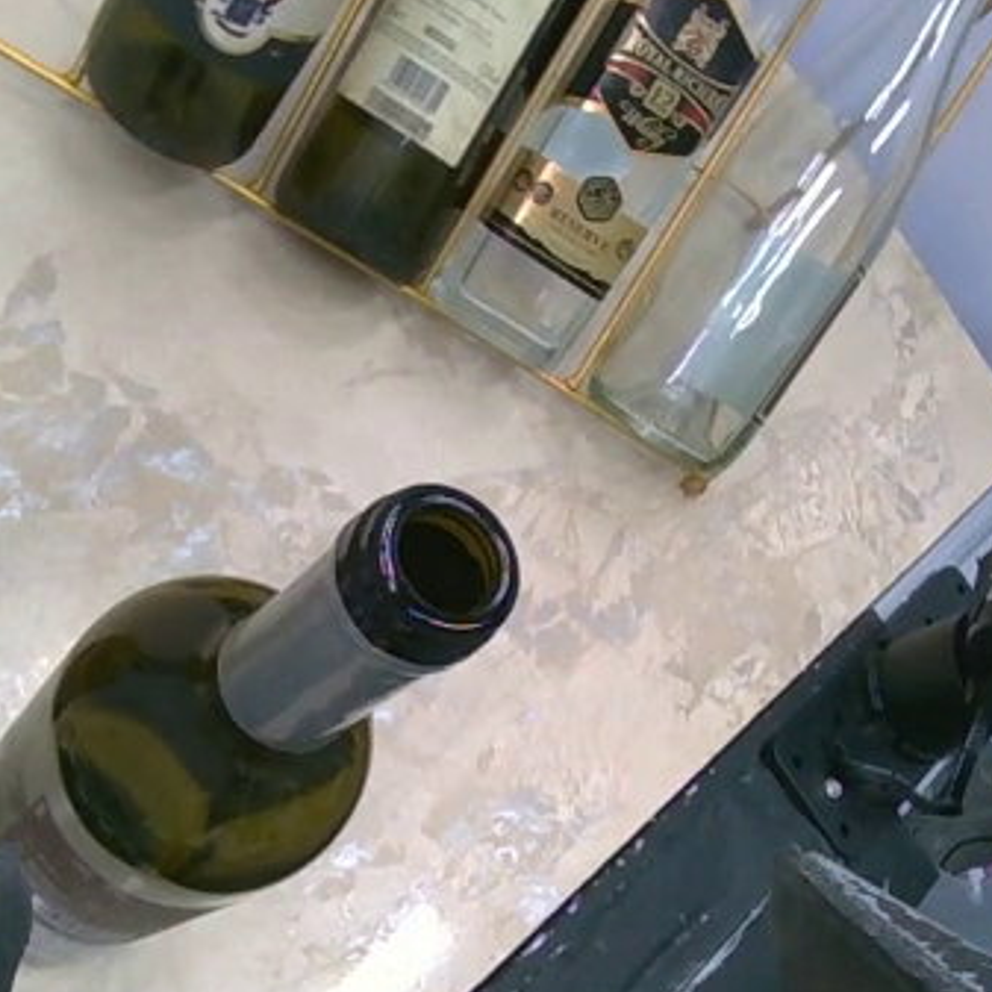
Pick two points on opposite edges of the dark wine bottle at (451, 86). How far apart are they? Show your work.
Physical span ~ 6.7 cm
Edges: (363, 36), (511, 121)
Span in the image = sqrt((511 - 363)**2 + (121 - 36)**2) = 171 px
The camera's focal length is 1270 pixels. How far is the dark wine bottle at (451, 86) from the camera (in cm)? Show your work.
Distance = focal length * physical span / span in the image = 1270 * 6.7 / 171 = 49.8 cm
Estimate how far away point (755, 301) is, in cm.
55.2
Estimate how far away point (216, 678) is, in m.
0.259
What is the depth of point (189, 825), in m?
0.265
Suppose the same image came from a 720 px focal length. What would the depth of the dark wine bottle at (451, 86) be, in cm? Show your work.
Distance = focal length * physical span / span in the image = 720 * 6.7 / 171 = 28.2 cm
